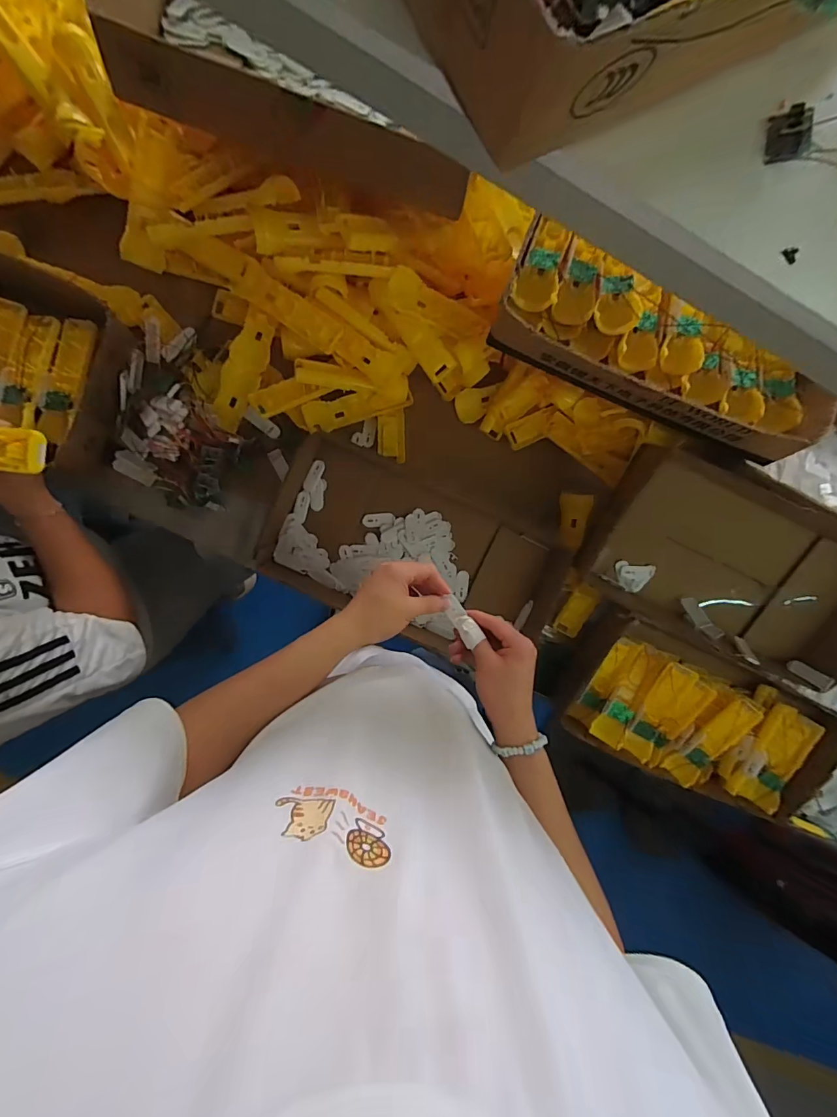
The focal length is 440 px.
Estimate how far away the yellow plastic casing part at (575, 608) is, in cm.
71.2
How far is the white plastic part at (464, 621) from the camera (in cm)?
49.5
